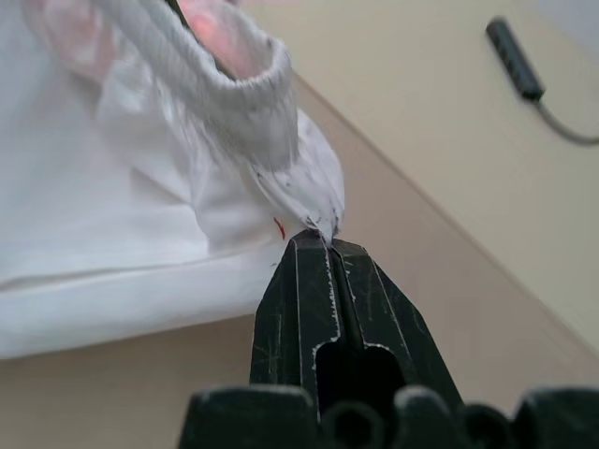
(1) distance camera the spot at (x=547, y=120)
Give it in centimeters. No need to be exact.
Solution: From where the picture was taken, the spot at (x=547, y=120) is about 41cm away.
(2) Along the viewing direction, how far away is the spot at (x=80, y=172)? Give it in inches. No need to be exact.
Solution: The spot at (x=80, y=172) lies at roughly 8in from the camera.
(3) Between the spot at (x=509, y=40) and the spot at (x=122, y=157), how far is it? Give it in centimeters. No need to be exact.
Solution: The Euclidean distance from the spot at (x=122, y=157) to the spot at (x=509, y=40) measures 44cm.
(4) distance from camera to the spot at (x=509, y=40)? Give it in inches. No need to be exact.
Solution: From the lens, the spot at (x=509, y=40) is about 17in away.
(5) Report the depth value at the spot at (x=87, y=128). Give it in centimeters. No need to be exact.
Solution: Along the camera's viewing axis, the spot at (x=87, y=128) is 20cm out.
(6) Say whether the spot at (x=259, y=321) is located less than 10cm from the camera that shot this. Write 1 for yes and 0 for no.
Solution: 1
